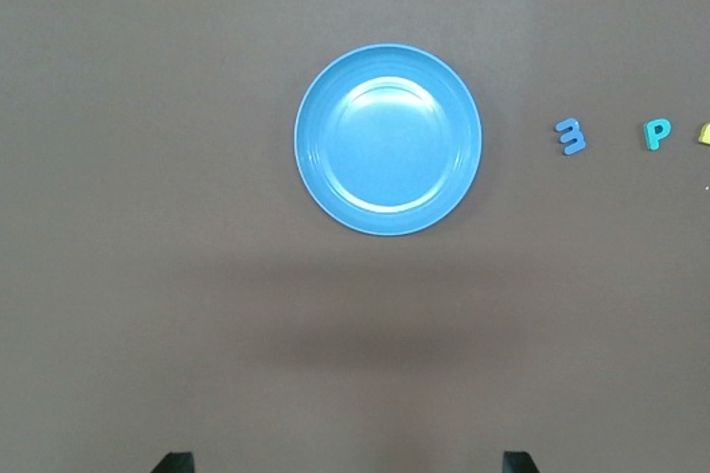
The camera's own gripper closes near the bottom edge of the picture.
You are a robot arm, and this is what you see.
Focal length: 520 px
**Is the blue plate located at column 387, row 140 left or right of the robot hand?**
right

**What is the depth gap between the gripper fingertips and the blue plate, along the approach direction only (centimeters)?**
approximately 41.7 cm

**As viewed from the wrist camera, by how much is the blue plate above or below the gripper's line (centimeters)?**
up: 16.3 cm

